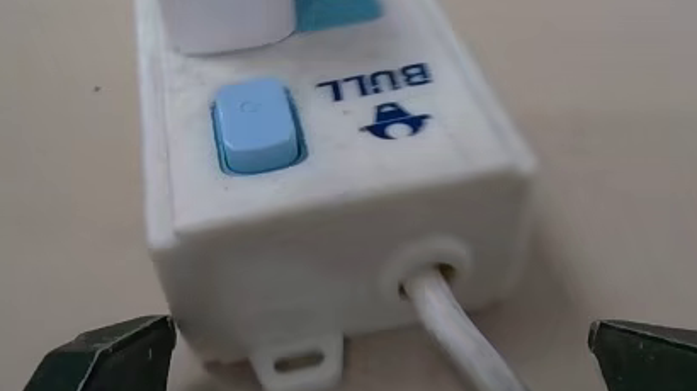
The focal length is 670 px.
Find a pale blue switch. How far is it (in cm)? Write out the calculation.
Location: (255, 126)
Edges: (214, 136), (297, 117)
Size in the image = sqrt((297 - 214)^2 + (136 - 117)^2) = 85 px
Physical size: about 1.3 cm
Depth = focal length * physical size / size in the image = 670 * 1.3 / 85 = 10.2 cm
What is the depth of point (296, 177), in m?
0.096
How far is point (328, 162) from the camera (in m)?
0.098
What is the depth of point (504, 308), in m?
0.118
